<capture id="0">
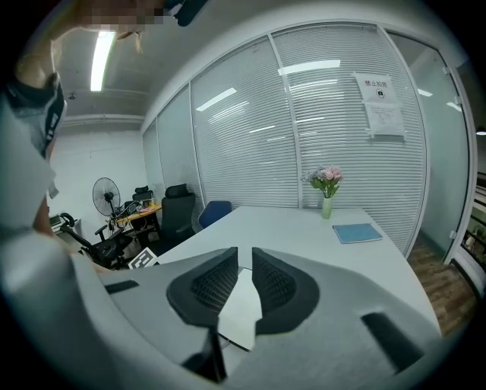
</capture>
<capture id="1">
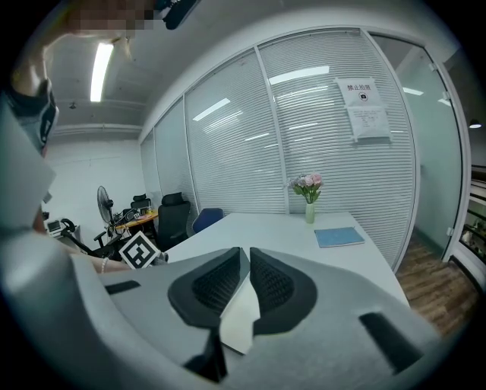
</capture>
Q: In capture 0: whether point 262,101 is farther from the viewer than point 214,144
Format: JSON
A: {"estimate": false}
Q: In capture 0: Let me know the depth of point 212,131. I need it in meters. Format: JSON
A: {"estimate_m": 1.085}
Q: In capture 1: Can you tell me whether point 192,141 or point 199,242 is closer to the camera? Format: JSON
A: {"estimate": "point 199,242"}
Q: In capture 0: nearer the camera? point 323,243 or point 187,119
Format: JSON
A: {"estimate": "point 323,243"}
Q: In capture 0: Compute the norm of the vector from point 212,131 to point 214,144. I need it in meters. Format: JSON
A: {"estimate_m": 0.151}
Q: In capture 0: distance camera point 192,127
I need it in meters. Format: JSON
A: {"estimate_m": 1.201}
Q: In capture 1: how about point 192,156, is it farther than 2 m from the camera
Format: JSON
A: {"estimate": false}
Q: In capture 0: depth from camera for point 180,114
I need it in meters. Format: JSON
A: {"estimate_m": 1.278}
